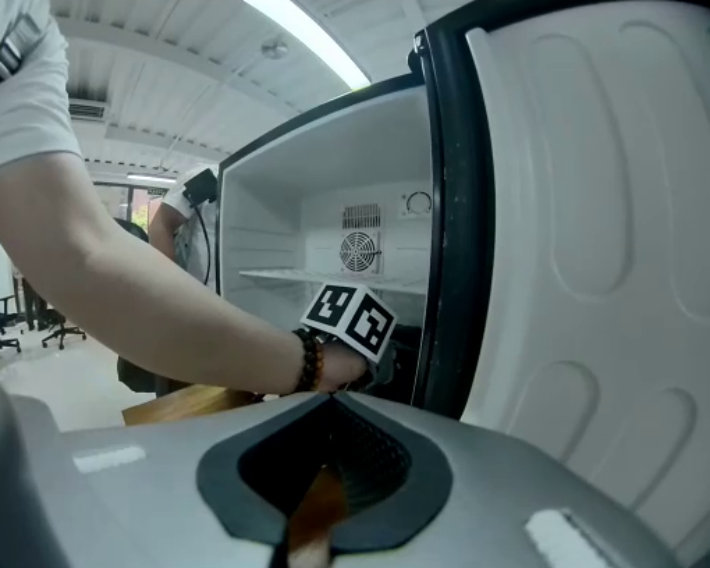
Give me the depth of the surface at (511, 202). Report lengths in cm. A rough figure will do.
Approximately 8 cm.

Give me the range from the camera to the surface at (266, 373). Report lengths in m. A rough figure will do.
Its depth is about 0.19 m.

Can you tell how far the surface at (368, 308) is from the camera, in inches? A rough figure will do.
Somewhere near 9 in.

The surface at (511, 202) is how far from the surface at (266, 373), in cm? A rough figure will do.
Looks like 23 cm.

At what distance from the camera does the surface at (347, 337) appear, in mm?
About 206 mm.

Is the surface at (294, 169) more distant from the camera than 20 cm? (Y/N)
Y.

